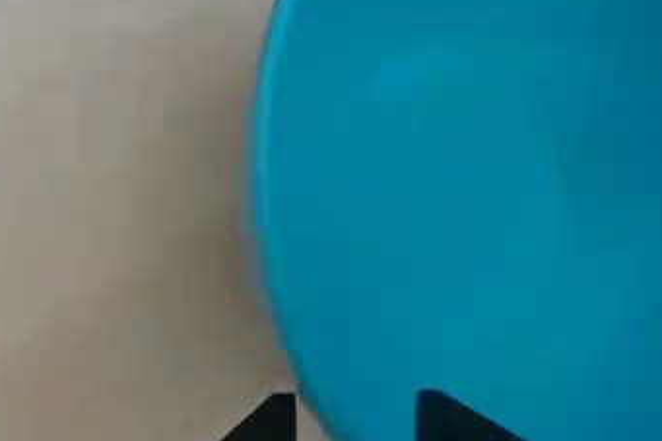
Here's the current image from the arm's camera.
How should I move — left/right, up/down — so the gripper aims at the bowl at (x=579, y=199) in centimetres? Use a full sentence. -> To aim the arm at the bowl at (x=579, y=199), jog it 7.3 cm right and 2.1 cm up.
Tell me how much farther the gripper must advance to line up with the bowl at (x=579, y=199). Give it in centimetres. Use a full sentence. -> For the fingertips to be even with the bowl at (x=579, y=199), the arm must advance 8.6 cm.
